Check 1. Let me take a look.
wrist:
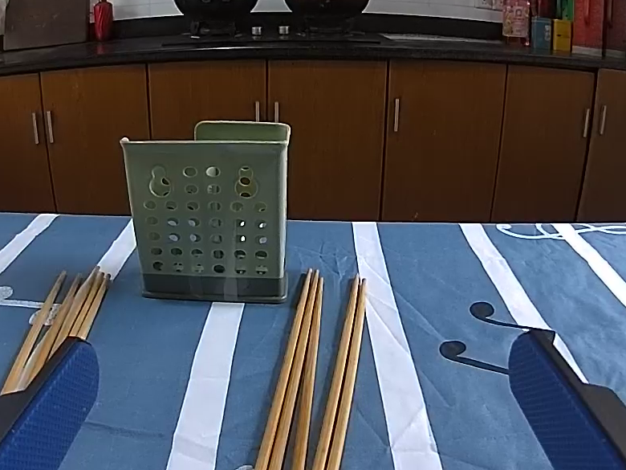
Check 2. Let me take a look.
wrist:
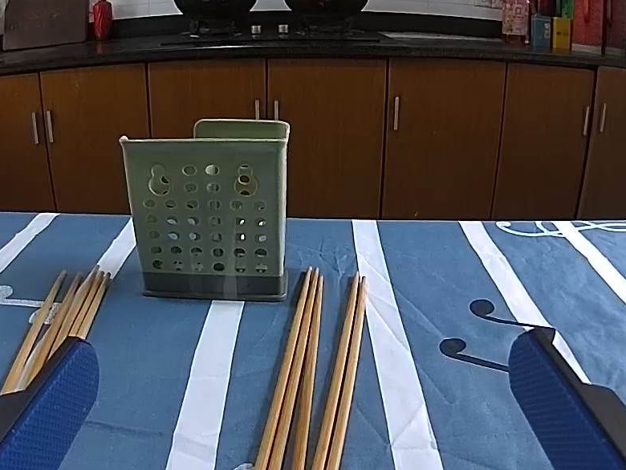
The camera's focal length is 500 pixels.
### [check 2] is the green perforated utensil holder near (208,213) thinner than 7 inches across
yes

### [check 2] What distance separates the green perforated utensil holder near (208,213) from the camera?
15.5 inches

